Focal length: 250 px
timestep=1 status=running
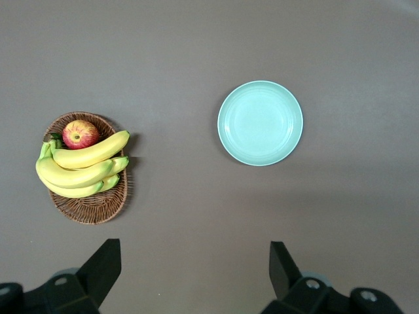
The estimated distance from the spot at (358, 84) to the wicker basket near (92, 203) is 72.1 cm.
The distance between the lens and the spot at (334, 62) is 59.4 cm.
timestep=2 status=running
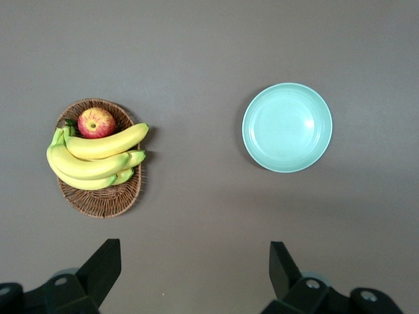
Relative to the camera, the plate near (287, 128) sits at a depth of 58.2 cm.
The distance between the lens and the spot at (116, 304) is 67.7 cm.
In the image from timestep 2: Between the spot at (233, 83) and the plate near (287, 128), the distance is 16.0 cm.
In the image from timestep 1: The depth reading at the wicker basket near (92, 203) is 65.4 cm.
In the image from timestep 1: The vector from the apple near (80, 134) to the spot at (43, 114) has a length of 16.0 cm.
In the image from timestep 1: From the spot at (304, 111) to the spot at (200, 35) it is 30.7 cm.
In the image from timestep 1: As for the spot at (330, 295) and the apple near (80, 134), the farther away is the apple near (80, 134).
